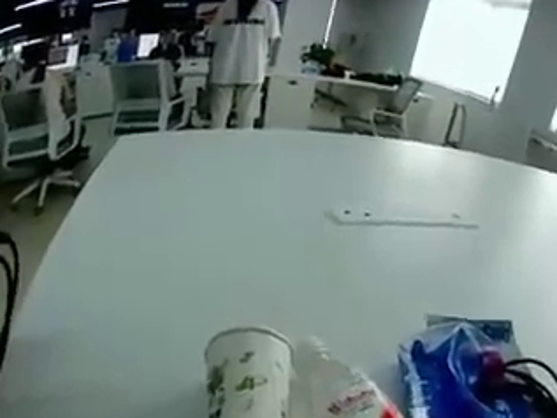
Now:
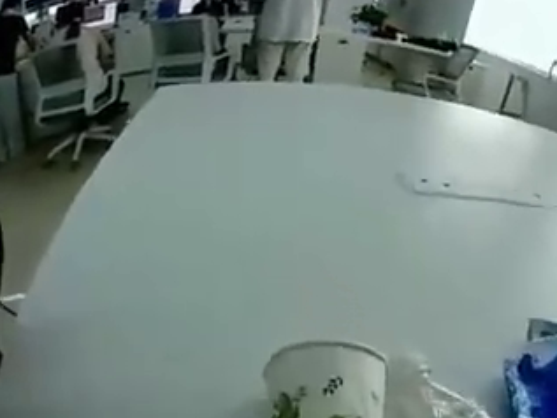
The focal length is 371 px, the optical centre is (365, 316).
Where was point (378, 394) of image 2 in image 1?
[283, 365]
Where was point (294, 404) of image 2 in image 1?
[220, 371]
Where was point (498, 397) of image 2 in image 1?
[392, 375]
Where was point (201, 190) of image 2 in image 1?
[158, 230]
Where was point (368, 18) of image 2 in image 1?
[316, 57]
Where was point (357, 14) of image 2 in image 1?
[307, 54]
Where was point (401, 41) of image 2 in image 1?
[349, 78]
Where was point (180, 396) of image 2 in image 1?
[143, 383]
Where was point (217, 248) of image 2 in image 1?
[171, 275]
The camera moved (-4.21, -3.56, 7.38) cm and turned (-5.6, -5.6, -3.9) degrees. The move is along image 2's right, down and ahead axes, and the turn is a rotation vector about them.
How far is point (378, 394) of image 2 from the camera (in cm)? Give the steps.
Match in image 1: (283, 365)
Lens distortion: small
With the camera's turn undone = (283, 365) rotated by (5.6, 5.6, 3.9) degrees = (319, 324)
Shift in y = 324 − 394 = -70 px
Pixels from centre = 324 − 316 = 8 px
Depth = (focal length × move down − pixels from centre × move ahead) / shift = (371 × (-3.56) − 8 × 7.38) / (-70) = (-1320.76 − 59.04) / (-70) = -1379.8 / (-70) = 19.7 cm
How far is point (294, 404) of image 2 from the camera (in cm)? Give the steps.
Match in image 1: (220, 371)
Lens distortion: too large to triangulate
Estimated depth ≈ 17.6 cm
